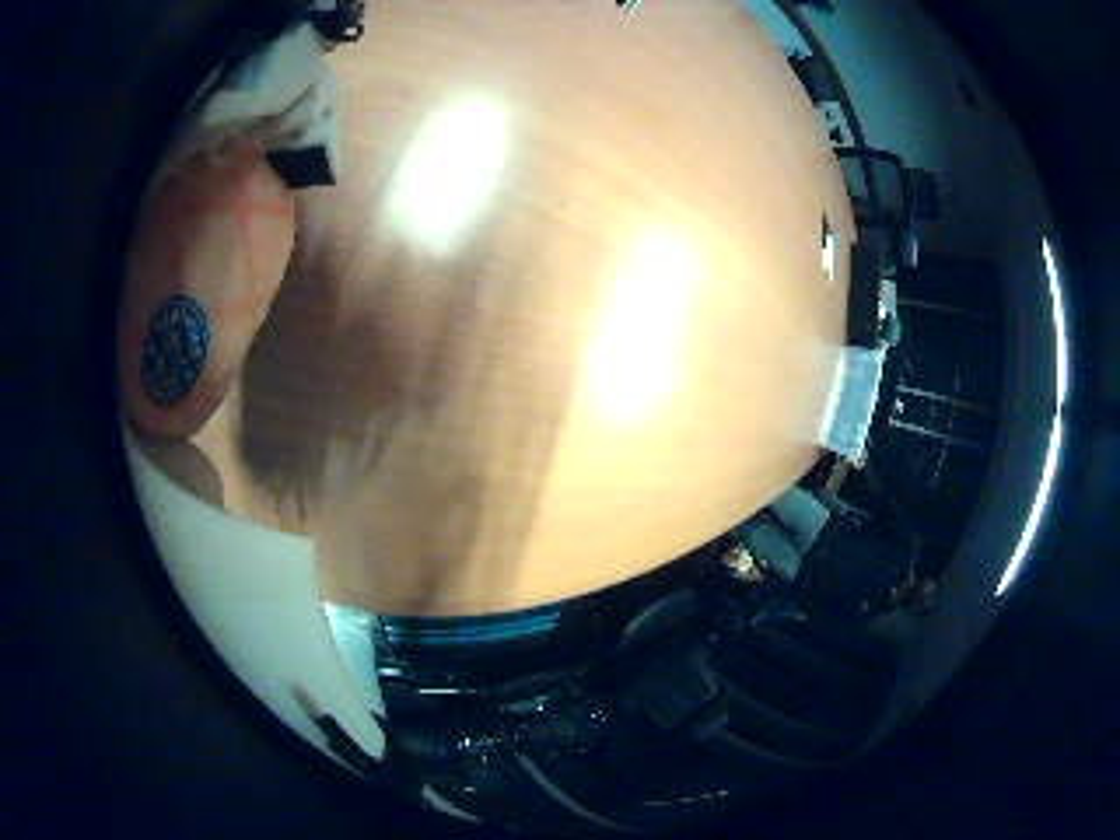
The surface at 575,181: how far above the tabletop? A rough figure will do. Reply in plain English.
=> It's 0.00 meters up.
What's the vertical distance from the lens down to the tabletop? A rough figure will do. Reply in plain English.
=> The camera is at 0.15 meters.
